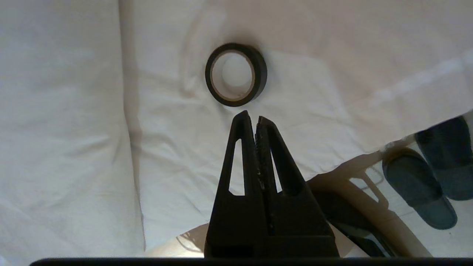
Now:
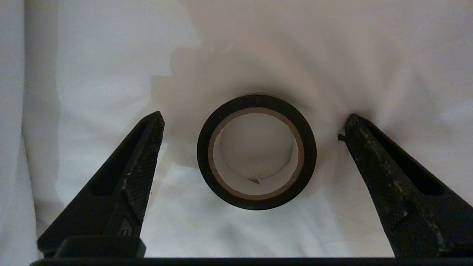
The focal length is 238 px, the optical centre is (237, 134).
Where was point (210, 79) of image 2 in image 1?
[213, 39]
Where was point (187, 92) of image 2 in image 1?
[203, 48]
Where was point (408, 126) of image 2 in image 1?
[314, 47]
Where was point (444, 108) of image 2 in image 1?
[329, 34]
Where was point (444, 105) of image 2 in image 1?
[329, 33]
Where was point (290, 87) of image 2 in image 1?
[253, 36]
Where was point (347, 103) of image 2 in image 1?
[282, 40]
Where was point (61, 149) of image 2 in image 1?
[140, 93]
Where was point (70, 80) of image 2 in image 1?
[143, 52]
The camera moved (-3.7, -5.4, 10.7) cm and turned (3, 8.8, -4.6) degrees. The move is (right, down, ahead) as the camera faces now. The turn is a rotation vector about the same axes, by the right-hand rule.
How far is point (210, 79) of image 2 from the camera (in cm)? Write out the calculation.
Same point in image 1: (213, 39)
Lens distortion: small
Corrected for the turn = (213, 39) rotated by (-3, -8.8, 4.6) degrees = (183, 48)
Parallax in y = 48 - 79 = -31 px
Pixels from centre = 48 - 134 = -86 px
Depth = (focal length * move down - pixels from centre * move ahead) / parallax = (238 * (-5.4) - (-86) * 10.7) / (-31) = (-1285.2 - (-920.2)) / (-31) = -365 / (-31) = 11.8 cm
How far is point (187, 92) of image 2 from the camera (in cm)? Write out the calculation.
Same point in image 1: (203, 48)
Lens distortion: small
Corrected for the turn = (203, 48) rotated by (-3, -8.8, 4.6) degrees = (172, 55)
Parallax in y = 55 - 92 = -37 px
Pixels from centre = 55 - 134 = -79 px
Depth = (focal length * move down - pixels from centre * move ahead) / parallax = (238 * (-5.4) - (-79) * 10.7) / (-37) = (-1285.2 - (-845.3)) / (-37) = -439.9 / (-37) = 11.9 cm
